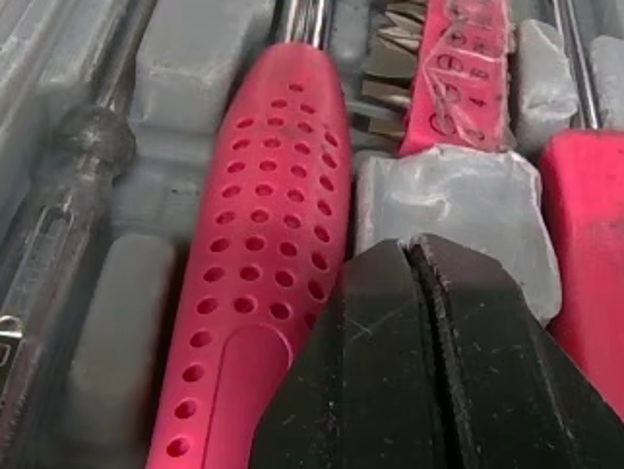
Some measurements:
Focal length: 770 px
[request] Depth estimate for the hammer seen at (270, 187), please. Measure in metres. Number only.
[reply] 0.109
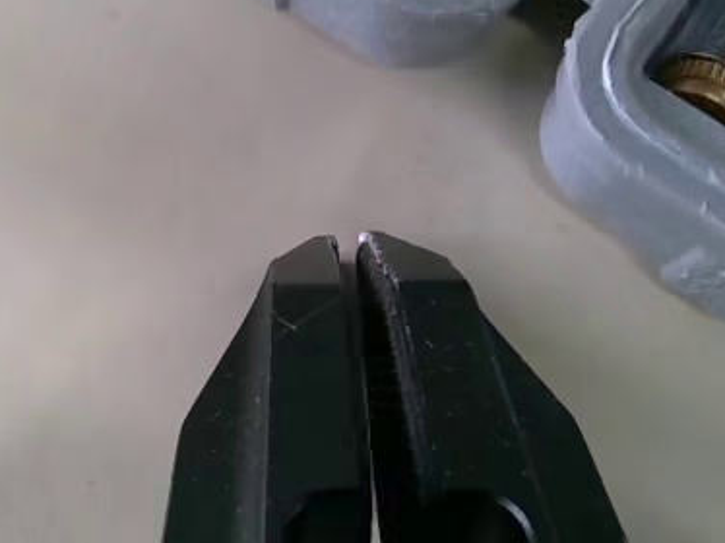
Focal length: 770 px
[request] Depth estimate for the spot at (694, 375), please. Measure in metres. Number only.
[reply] 0.112
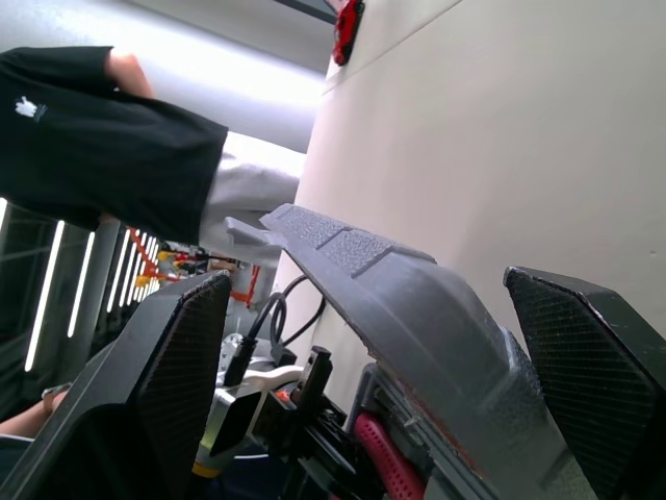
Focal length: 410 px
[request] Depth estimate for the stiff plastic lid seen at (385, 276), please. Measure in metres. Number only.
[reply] 0.086
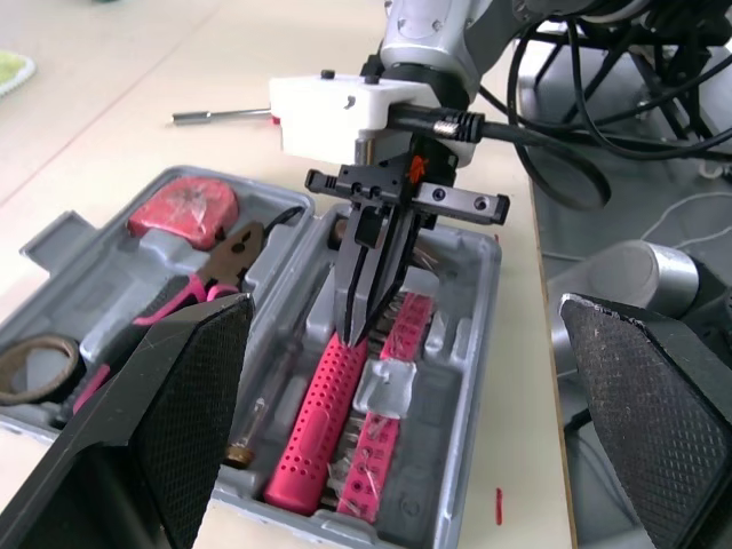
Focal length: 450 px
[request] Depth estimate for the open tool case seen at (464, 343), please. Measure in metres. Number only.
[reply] 0.231
